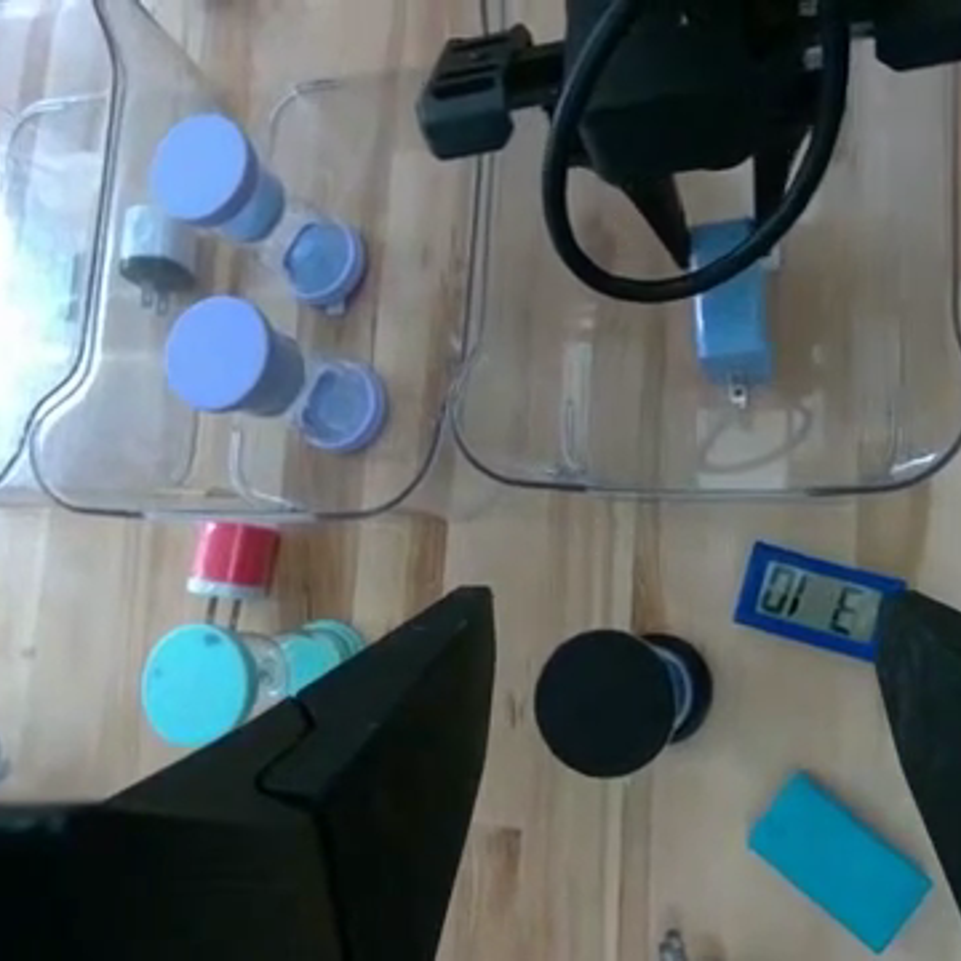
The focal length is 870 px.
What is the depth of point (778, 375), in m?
0.38
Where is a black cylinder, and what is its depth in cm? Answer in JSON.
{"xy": [617, 700], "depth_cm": 27.5}
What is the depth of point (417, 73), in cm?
44.2
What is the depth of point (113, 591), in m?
0.44
